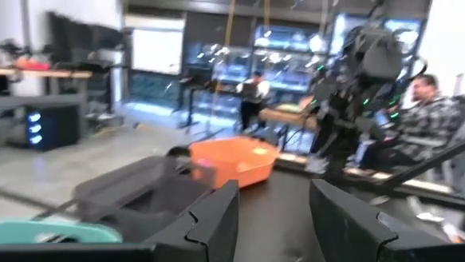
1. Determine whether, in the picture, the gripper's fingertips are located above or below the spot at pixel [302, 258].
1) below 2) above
2) above
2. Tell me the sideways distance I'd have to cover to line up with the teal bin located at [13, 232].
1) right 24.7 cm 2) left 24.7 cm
2) left 24.7 cm
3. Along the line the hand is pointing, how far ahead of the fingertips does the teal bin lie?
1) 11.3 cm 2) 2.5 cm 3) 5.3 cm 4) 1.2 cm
1) 11.3 cm
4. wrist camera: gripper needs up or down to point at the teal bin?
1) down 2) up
1) down
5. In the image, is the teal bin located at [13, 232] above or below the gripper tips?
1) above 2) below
2) below
